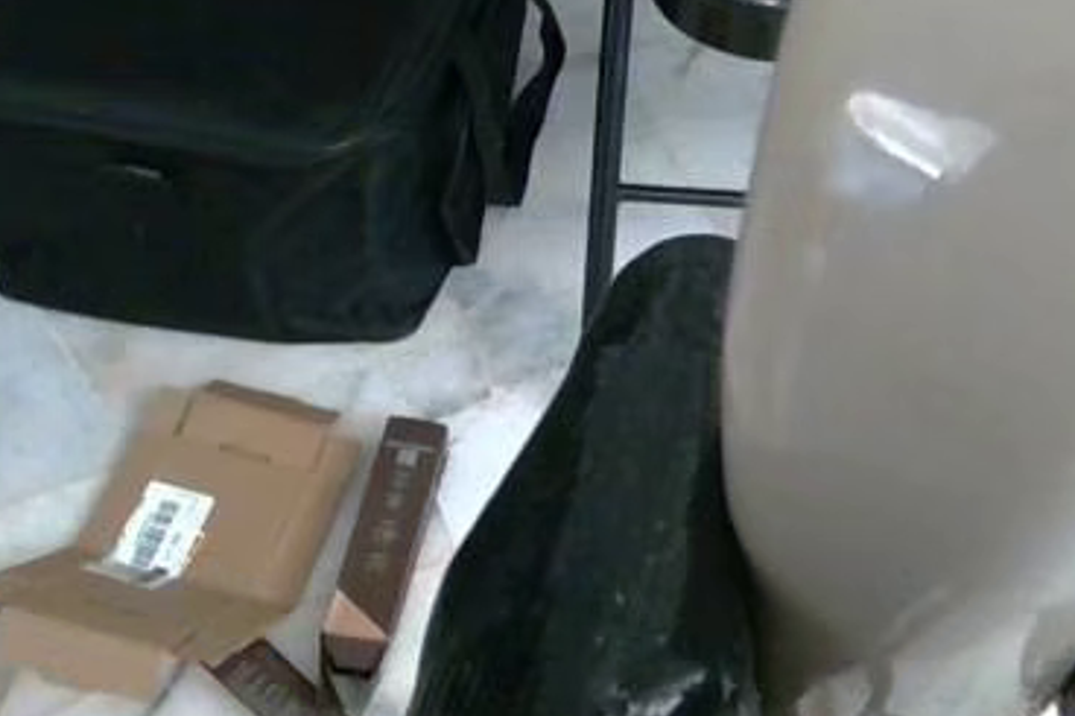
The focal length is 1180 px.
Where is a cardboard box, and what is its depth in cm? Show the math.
Location: (203, 536)
Endpoints: (54, 677), (315, 409)
Apparent span = √((315 - 54)² + (677 - 409)²) = 374 px
Actual span ≈ 24.5 cm
Distance = focal length · actual span / apparent span = 1180 · 24.5 / 374 = 77.3 cm
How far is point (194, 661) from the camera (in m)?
0.71
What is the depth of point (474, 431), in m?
0.89
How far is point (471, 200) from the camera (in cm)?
94.0
